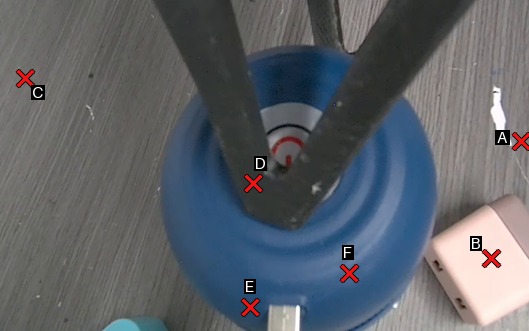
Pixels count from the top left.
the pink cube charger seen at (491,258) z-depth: 0.17 metres
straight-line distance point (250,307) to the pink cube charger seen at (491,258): 0.13 metres
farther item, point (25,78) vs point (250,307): point (25,78)
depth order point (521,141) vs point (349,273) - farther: point (521,141)
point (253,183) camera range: 0.09 metres
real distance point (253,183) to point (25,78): 0.25 metres
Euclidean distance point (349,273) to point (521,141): 0.17 metres
